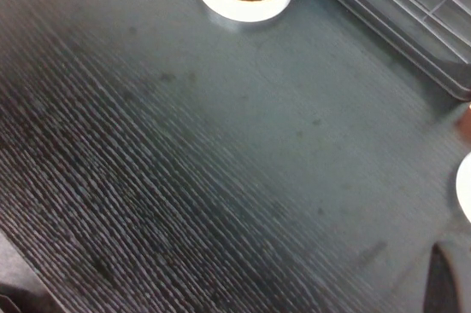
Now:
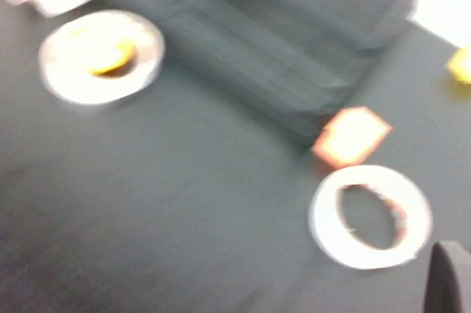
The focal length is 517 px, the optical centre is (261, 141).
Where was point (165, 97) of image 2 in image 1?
[301, 26]
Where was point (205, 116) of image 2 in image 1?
[340, 53]
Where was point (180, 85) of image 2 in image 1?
[319, 15]
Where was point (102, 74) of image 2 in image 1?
out of view
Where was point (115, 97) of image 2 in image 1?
[251, 20]
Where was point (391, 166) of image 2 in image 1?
out of view
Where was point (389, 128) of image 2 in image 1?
out of view
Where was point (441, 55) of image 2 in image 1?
out of view
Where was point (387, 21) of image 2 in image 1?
out of view
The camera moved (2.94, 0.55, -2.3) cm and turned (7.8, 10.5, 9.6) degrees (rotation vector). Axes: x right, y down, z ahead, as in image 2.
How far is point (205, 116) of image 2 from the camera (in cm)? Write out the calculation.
Same point in image 1: (340, 53)
Lens distortion: small
Corrected for the turn = (340, 53) rotated by (-7.8, -10.5, -9.6) degrees = (235, 121)
Parallax in x = 235 - 205 = 30 px
Pixels from centre = 235 - 261 = -26 px
Depth = (focal length * move right - pixels from centre * move ahead) / parallax = (517 * 2.94 - (-26) * (-2.3)) / 30 = (1519.98 - 59.8) / 30 = 1460.18 / 30 = 48.7 cm
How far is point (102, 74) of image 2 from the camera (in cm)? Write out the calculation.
Same point in image 1: out of view, so can't triangulate
Estimated depth ≈ 49.1 cm
